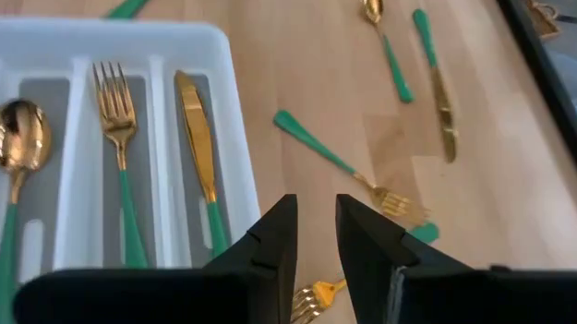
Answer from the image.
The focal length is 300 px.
By my estimate, the spoon at x=15, y=133 is 21.4 centimeters from the camera.
The range from the camera to the knife at x=196, y=133 is 26.5 centimeters.
The estimated depth of the fork at x=112, y=104 from the camera is 25.6 centimeters.
The depth of point x=368, y=298 is 7.6 centimeters.
